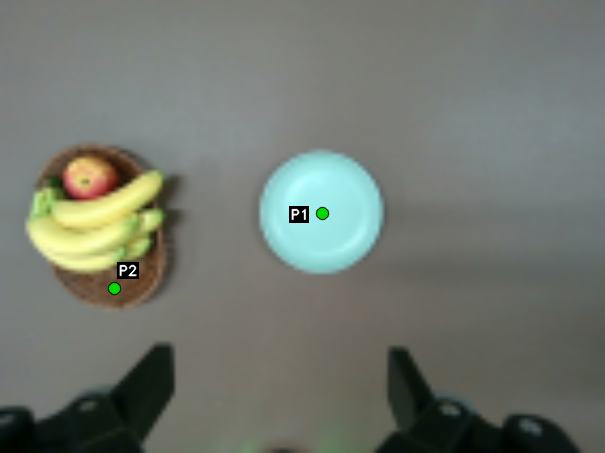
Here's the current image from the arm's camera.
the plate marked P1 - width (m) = 0.199
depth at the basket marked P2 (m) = 0.644
